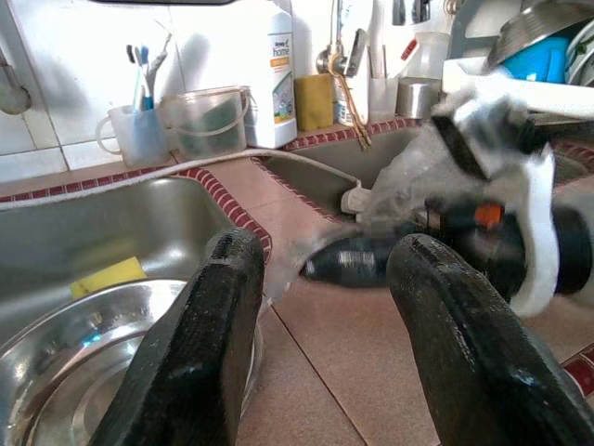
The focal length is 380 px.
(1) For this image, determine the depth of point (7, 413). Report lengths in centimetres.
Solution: It's about 20.5 cm away.
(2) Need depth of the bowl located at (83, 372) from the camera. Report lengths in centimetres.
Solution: Depth: 23.6 cm.
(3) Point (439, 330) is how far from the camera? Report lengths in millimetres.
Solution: 73 mm.
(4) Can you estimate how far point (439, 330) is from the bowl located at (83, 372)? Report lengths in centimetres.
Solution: They're about 24.4 cm apart.
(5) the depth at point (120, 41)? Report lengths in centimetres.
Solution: Maybe 51.8 cm.
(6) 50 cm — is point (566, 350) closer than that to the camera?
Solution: Yes
